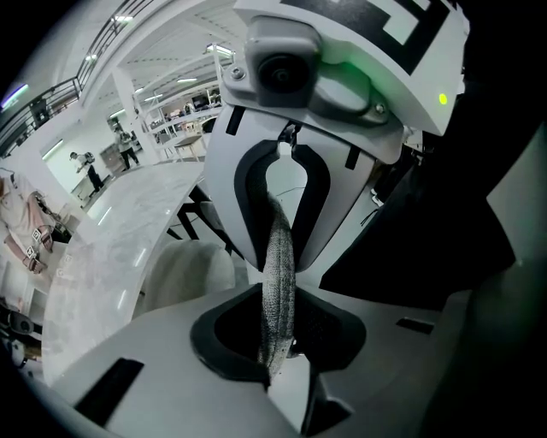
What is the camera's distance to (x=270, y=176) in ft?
5.377

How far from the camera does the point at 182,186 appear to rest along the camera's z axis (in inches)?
11.23

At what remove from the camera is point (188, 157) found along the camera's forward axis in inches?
89.45

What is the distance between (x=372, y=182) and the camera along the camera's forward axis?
148.5 centimetres

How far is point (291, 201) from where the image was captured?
52.46 inches

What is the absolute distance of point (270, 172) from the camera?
1.708 metres

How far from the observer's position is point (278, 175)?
1.644m

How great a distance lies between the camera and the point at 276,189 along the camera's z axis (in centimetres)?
146.6
